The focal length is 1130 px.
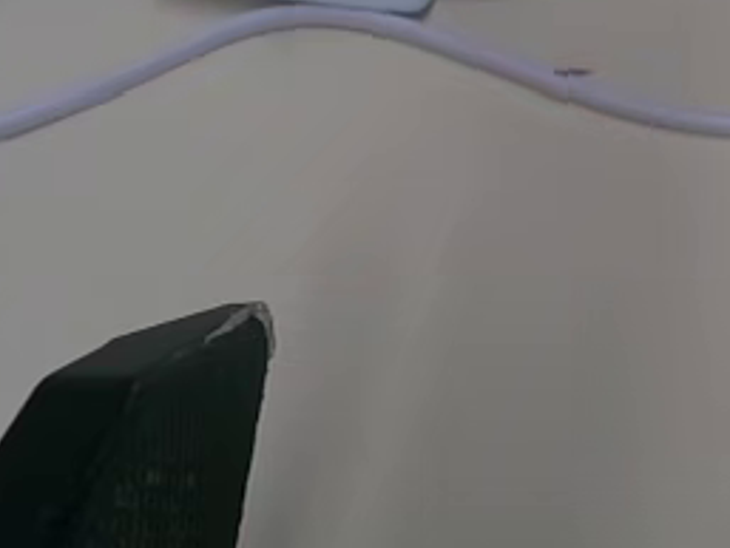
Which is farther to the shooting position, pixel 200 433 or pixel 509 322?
pixel 509 322

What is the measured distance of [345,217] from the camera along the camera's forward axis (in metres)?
0.20

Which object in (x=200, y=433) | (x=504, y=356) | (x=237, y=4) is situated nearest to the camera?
(x=200, y=433)

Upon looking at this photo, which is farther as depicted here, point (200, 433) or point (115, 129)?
point (115, 129)

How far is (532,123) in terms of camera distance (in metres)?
0.21

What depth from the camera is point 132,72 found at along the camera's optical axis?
0.23 meters

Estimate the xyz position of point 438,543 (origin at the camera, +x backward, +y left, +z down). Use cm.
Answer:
(-17.0, -1.1, 4.0)

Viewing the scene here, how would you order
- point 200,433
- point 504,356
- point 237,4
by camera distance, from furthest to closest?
point 237,4
point 504,356
point 200,433

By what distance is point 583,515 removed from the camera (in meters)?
0.17

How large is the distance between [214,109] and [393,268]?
5.2cm

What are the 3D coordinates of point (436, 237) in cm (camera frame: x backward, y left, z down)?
(-19.9, -1.3, -0.7)

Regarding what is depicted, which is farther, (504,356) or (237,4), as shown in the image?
(237,4)

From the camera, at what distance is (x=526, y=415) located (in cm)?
17.8

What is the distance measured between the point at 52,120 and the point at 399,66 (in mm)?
67

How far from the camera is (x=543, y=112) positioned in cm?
21.1

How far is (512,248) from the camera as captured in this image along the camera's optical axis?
19.5 centimetres

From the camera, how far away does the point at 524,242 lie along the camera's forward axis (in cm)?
19.6

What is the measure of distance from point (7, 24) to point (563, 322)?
0.13 m

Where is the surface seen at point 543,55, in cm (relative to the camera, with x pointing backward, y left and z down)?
(-21.7, -3.5, -4.3)

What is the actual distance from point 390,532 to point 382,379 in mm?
26

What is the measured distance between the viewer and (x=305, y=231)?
20.4 cm

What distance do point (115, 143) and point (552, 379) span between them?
0.10 metres

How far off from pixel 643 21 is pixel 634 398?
0.272 feet
